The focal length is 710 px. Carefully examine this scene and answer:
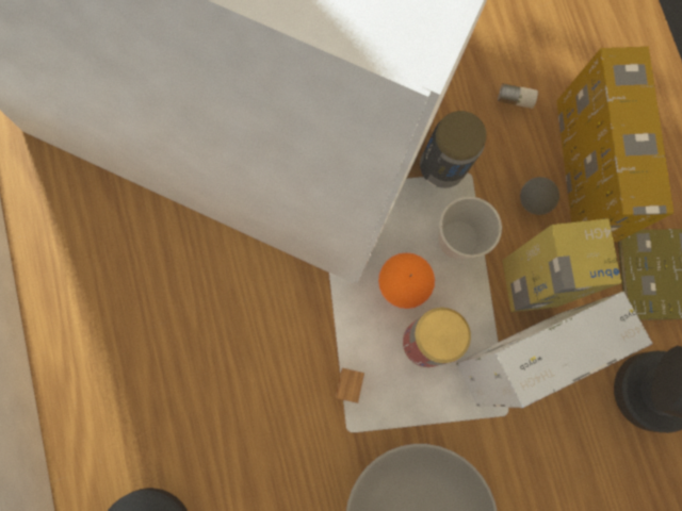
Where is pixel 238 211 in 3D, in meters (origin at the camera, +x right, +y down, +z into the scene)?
(-0.125, -0.053, 0.859)

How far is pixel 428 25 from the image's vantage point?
15.04 inches

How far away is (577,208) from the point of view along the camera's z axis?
98.1 cm

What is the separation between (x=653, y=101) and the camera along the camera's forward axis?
87.4 centimetres

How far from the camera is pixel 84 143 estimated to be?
0.880 metres

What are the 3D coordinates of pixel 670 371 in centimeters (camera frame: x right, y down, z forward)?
(38.1, 13.4, 83.7)

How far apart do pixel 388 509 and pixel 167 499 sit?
0.912ft

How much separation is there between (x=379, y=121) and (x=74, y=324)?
2.173 ft

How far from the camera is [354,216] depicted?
654 mm

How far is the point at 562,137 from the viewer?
1024mm

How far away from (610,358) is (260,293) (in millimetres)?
446

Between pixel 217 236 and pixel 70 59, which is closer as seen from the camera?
pixel 70 59

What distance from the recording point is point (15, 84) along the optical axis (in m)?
0.750

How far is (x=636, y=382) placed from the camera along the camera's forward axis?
930 mm

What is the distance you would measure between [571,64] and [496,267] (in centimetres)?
32.8
